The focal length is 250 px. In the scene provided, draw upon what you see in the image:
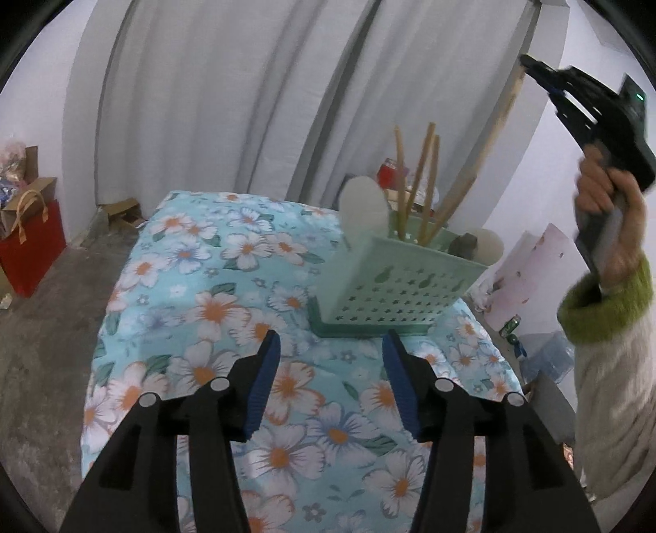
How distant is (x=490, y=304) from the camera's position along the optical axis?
1.55 metres

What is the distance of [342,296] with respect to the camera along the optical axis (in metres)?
0.25

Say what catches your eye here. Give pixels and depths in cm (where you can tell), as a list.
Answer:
- red paper gift bag (34,246)
- white flat paddle-shaped utensil (365,209): 20.6 cm
- blue floral cloth (212,287): 25.9 cm

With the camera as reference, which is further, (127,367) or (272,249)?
(272,249)

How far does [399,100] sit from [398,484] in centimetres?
142.6

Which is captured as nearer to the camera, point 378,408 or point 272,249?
point 378,408

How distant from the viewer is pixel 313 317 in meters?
0.29

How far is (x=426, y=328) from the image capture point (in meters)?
0.35

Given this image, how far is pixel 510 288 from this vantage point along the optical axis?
4.447ft

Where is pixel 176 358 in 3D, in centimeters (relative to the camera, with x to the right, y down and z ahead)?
(-12.8, 6.9, 17.7)

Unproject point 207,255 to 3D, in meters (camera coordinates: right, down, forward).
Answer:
(-0.154, -0.027, 0.297)

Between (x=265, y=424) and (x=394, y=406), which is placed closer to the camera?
(x=265, y=424)

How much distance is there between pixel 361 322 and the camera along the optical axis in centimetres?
29.2

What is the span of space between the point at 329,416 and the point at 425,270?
17.0 centimetres

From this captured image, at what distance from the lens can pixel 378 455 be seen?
0.614 feet

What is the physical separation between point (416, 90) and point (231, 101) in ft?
2.99

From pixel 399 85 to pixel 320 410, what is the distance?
54.27 inches

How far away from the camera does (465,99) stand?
1015 millimetres
